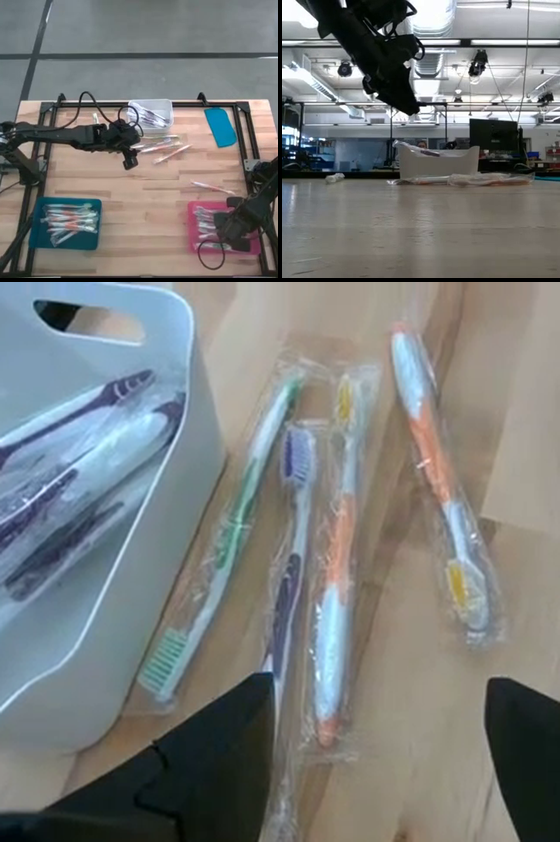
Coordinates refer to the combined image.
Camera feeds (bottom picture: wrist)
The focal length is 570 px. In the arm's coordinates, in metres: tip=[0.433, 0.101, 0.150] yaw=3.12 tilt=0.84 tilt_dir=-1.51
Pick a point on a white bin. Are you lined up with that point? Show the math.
White bin: at (116, 629)
Where the gripper would land if it went straight down: (387, 802)
Gap right in the image ≈ -0.103 m
Gap up in the image ≈ 0.060 m
Image right, in the arm's axes = (cos(yaw), sin(yaw)) = (cos(3.12), sin(3.12)) = (-1.000, 0.022)
Image up, in the arm's axes = (-sin(yaw), cos(yaw)) = (-0.022, -1.000)
Move = gap right × image right + gap up × image up = -0.103 × (-1.000, 0.022) + 0.060 × (-0.022, -1.000) = (0.102, -0.062) m
Goal = tip + move = (0.433, 0.101) + (0.102, -0.062) = (0.535, 0.039) m
Length of the move = √(0.102² + (-0.062)²) = 0.119 m
Lined up (within 0.02 m)? 0.119 ≥ 0.02, so no
